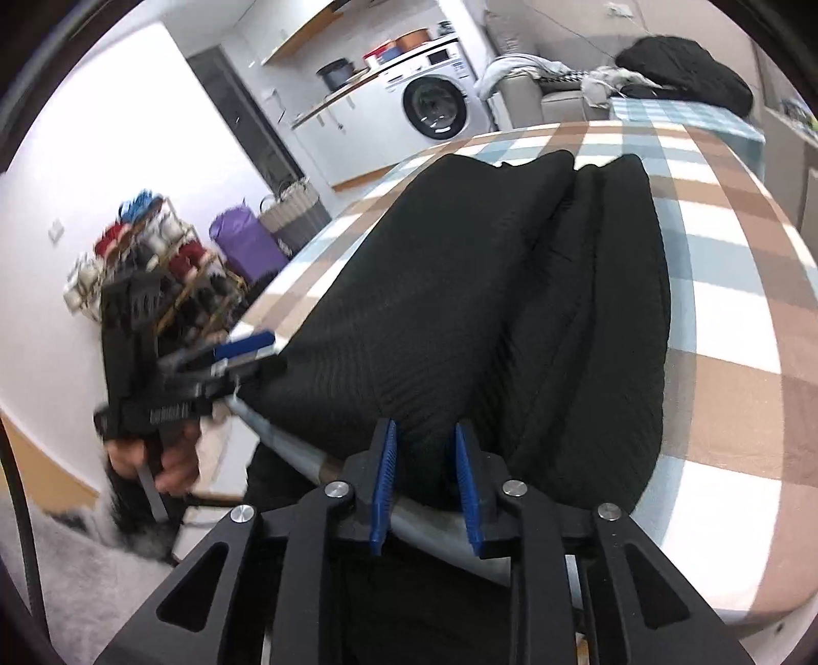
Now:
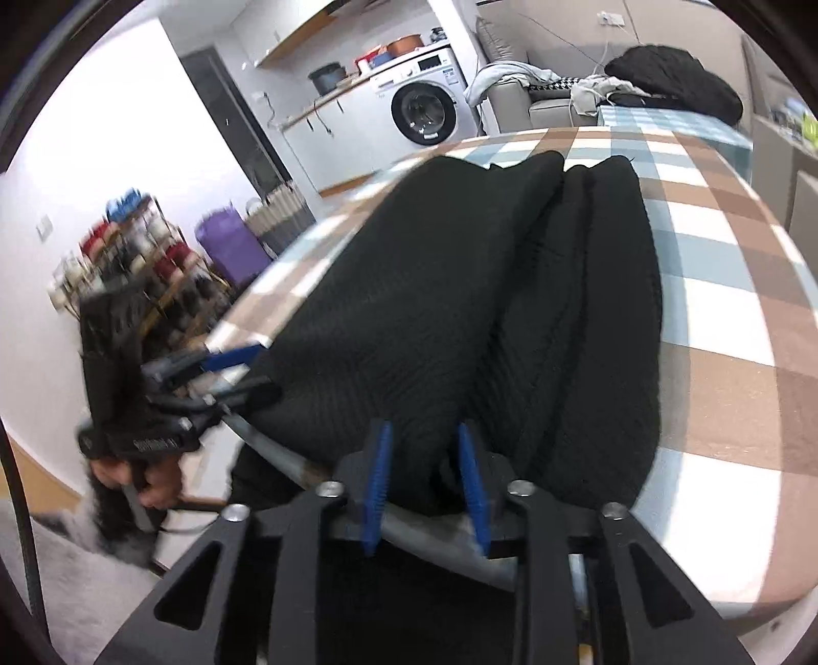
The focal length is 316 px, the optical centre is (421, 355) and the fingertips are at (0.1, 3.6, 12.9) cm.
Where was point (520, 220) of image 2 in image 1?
[530, 222]
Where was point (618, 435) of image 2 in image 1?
[621, 441]
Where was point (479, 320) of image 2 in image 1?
[487, 323]
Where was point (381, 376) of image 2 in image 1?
[390, 377]
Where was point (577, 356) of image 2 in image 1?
[584, 361]
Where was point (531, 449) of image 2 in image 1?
[533, 452]
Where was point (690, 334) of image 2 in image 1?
[698, 340]
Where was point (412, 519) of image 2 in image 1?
[424, 515]
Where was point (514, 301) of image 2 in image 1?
[522, 304]
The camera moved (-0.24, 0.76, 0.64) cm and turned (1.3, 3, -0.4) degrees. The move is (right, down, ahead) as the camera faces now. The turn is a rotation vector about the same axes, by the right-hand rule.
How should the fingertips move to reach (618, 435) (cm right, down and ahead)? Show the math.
In image 1: (621, 441)
Lens distortion: too large to triangulate
Estimated depth ≈ 11.3 cm
Right of the camera ≈ 8.4 cm
Down from the camera ≈ 3.4 cm
From the fingertips = (right, down, depth) − fingertips = (8.4, 3.4, 11.3) − (0.1, 3.6, 12.9) = (8.3, -0.2, -1.6) cm
If I closed now, would that point be between the fingertips? no
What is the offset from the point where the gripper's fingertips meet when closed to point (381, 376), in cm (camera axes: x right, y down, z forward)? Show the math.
In image 1: (390, 377)
Lens distortion: small
Without the rotation = (390, 377) rotated by (-1.3, -3, 0.4) degrees = (373, 384)
Shift in x = 373 − 381 = -8 px, too small to triangulate
Estimated depth ≈ 15.6 cm
Right of the camera = (x − centre x) × depth ÷ focal length = (381 − 421) × 15.6 ÷ 316 = -2.0 cm
Down from the camera = (y − centre y) × depth ÷ focal length = (376 − 355) × 15.6 ÷ 316 = 1.0 cm
From the fingertips = (right, down, depth) − fingertips = (-2.0, 1.0, 15.6) − (0.1, 3.6, 12.9) = (-2.1, -2.6, 2.7) cm
If I closed now, would that point be between the fingertips? no
